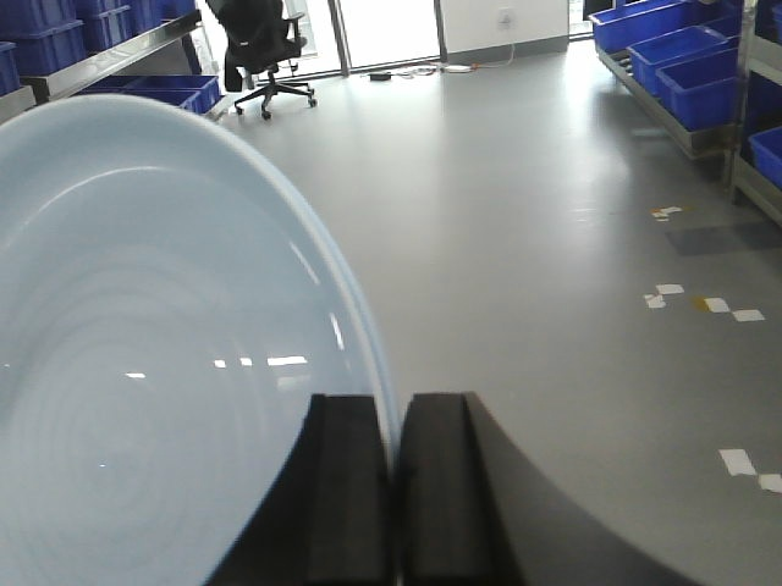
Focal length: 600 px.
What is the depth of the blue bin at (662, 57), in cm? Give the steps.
Real span ≈ 41.2 cm
Opposite edges: (635, 76), (707, 28)
Apparent span = √((707 - 635)² + (76 - 28)²) = 87 px
Distance from the camera = focal length × real span / apparent span = 600 × 41.2 / 87 = 284.1 cm
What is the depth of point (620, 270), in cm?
195.1
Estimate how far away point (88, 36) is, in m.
2.74
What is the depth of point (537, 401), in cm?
150.1
